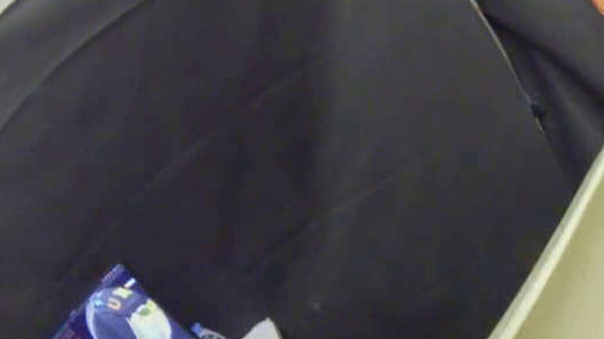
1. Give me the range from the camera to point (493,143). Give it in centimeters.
Around 90.4 cm.
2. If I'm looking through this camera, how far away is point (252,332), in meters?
Around 1.005 m.
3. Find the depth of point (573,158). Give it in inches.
Around 34.6 in.
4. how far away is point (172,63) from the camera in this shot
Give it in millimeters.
Around 890 mm.
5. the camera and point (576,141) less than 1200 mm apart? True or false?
True.
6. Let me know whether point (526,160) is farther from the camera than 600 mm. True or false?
True.
